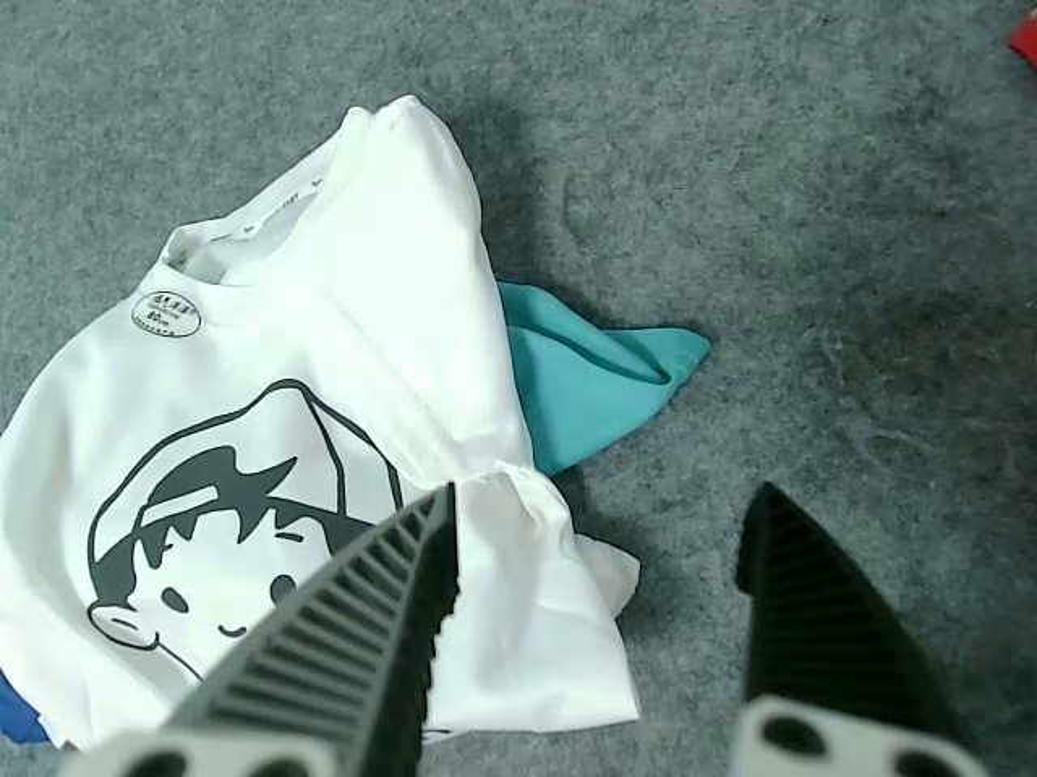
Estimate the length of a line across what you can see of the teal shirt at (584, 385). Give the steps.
Actual size ≈ 5.8 cm
Edge pixels: (560, 471), (600, 329)
Size in the image = √((600 − 560)² + (471 − 329)²) = 148 px
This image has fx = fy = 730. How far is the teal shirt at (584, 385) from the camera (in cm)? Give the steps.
Distance = focal length × actual size / size in the image = 730 × 5.8 / 148 = 28.6 cm
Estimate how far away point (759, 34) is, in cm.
29.6
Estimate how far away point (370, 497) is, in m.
0.263
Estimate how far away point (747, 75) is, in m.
0.295
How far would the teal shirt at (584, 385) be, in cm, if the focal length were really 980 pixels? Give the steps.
Distance = focal length × actual size / size in the image = 980 × 5.8 / 148 = 38.4 cm
